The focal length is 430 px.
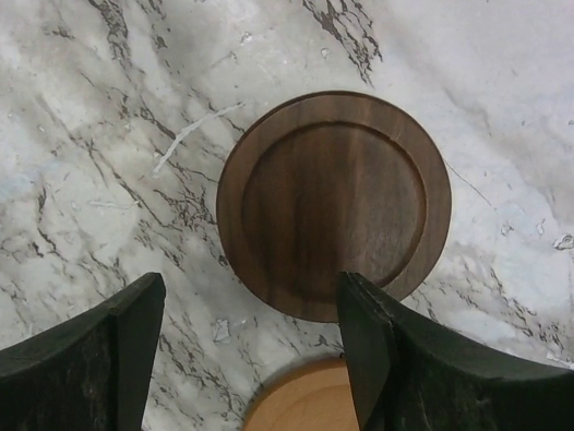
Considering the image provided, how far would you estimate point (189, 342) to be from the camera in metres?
0.181

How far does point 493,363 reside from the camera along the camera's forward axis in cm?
6.9

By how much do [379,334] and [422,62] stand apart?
0.353 feet

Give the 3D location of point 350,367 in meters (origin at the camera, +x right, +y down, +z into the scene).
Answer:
(0.019, 0.046, 0.129)

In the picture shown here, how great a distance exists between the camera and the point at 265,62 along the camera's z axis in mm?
159

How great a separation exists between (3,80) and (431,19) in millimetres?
160

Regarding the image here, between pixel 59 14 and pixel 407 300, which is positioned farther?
pixel 407 300

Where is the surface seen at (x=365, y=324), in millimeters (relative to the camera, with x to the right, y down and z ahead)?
(20, 28, 111)

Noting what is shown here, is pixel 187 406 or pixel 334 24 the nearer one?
pixel 334 24

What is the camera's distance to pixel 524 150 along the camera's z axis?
167mm

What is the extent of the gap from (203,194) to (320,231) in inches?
1.89

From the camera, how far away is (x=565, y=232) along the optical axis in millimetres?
175

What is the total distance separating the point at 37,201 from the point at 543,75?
200 millimetres

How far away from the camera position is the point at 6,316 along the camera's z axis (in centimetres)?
17.7

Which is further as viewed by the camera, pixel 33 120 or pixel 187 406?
pixel 187 406

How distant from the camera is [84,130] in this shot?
0.532ft

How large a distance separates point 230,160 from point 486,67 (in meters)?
0.100

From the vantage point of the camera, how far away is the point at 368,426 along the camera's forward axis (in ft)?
0.357

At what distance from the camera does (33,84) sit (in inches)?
6.23

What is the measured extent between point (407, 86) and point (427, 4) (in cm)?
2.9

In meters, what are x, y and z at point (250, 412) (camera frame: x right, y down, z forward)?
(-0.016, 0.087, 0.185)
